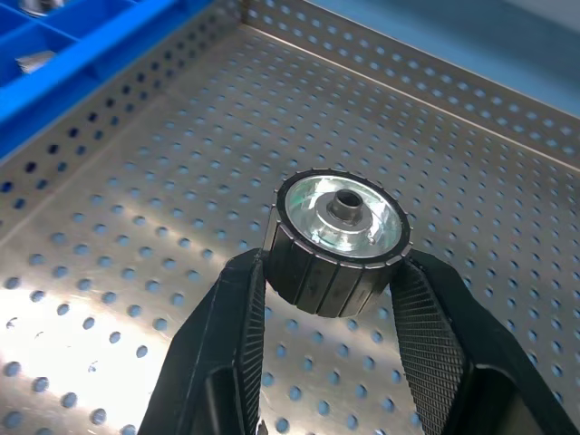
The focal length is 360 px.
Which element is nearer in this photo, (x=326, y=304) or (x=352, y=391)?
(x=326, y=304)

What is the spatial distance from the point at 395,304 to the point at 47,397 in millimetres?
170

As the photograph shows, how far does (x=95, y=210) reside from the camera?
220 mm

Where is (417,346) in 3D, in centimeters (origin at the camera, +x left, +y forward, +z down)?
(-2.9, 7.7, 2.8)

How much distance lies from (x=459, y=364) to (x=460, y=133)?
335 mm

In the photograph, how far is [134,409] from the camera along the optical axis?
0.17 meters

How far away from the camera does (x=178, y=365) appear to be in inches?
2.39

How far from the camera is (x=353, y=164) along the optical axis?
29.3 cm

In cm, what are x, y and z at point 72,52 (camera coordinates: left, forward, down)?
(13.0, 21.7, -10.1)

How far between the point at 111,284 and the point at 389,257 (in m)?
0.17

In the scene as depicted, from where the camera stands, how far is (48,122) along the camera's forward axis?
0.21 m

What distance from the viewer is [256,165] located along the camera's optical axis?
0.27m

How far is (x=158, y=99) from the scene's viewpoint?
281mm

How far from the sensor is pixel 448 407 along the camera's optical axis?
6.4 centimetres

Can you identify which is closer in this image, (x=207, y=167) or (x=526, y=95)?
(x=207, y=167)

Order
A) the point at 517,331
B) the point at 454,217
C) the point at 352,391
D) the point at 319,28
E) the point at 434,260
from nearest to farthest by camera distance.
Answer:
1. the point at 434,260
2. the point at 352,391
3. the point at 517,331
4. the point at 454,217
5. the point at 319,28

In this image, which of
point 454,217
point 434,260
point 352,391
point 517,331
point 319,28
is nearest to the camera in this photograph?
point 434,260

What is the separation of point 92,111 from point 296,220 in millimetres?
210

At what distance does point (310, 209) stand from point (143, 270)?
0.15 m

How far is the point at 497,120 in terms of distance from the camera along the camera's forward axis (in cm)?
35.0

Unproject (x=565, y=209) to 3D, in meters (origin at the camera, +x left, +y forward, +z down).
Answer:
(-0.255, 0.322, -0.007)

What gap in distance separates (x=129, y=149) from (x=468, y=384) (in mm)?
247

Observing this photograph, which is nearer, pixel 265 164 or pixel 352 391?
pixel 352 391
